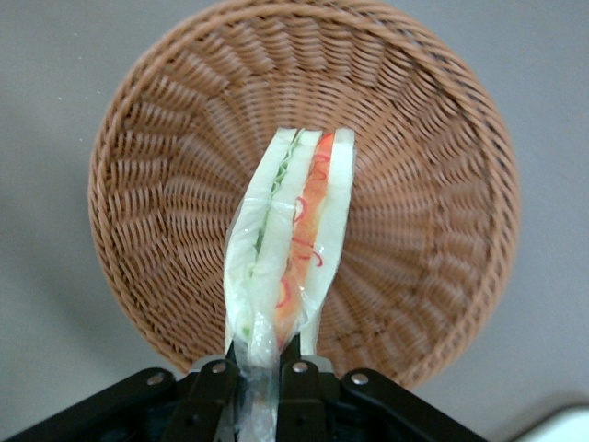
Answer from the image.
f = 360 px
[INFO] pixel (235,202) distance from lens: 28.4 centimetres
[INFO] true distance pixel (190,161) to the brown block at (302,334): not visible
[INFO] pixel (458,242) to pixel (363,391) straight line: 17.9 centimetres
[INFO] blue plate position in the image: not in this picture
[INFO] can see the sandwich: yes
[INFO] range to the basket at (167,157): 28.3 centimetres
